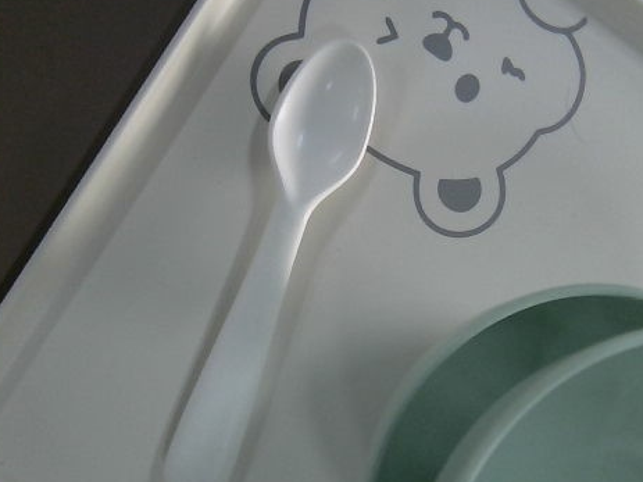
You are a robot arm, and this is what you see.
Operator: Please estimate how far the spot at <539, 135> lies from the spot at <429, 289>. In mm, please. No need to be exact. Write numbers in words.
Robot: seventy-one millimetres
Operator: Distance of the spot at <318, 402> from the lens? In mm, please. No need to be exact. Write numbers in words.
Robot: two hundred twenty-three millimetres
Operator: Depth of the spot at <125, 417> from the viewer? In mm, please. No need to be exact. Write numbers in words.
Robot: two hundred fourteen millimetres
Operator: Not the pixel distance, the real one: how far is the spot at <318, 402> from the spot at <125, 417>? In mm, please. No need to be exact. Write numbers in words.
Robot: sixty-four millimetres
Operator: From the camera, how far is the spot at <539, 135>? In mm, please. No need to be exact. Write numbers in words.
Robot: two hundred thirty-six millimetres
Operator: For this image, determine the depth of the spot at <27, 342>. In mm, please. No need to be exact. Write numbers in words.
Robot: two hundred nine millimetres
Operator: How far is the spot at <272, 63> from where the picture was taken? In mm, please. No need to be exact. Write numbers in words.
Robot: two hundred twenty-four millimetres
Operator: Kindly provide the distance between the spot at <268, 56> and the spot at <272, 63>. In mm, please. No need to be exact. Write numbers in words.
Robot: three millimetres
